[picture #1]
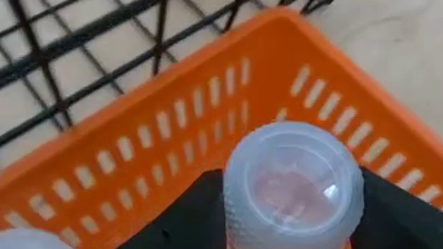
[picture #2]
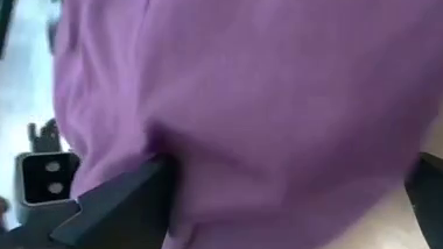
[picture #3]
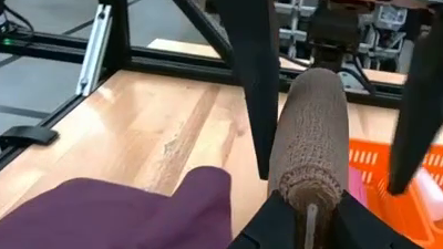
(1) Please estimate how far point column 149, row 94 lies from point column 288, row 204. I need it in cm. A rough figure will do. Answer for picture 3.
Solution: 52 cm
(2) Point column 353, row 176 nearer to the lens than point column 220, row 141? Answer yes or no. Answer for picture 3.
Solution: Yes
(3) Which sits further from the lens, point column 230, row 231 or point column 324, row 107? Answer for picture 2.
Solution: Point column 230, row 231
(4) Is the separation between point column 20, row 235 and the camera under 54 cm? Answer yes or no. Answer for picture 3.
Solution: Yes
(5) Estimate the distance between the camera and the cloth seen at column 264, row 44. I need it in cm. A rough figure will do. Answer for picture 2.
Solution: 10 cm
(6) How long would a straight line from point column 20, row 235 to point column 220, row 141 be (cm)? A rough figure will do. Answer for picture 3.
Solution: 27 cm
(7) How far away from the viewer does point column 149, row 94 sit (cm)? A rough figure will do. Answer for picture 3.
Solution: 59 cm
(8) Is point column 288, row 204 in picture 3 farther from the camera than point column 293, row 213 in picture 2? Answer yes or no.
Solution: No
